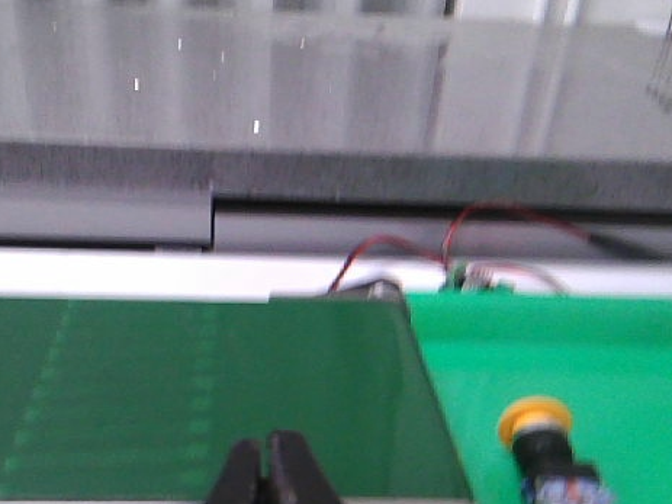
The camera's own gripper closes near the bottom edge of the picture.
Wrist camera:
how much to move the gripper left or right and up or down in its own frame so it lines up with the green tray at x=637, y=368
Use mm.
In the tool frame, pointing the fingers straight at the green tray at x=637, y=368 calls for a shift of 240 mm right and 138 mm down.

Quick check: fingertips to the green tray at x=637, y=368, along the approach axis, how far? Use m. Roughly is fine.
Along the gripper's pointing direction, the green tray at x=637, y=368 lies ahead of the fingertips by 0.33 m.

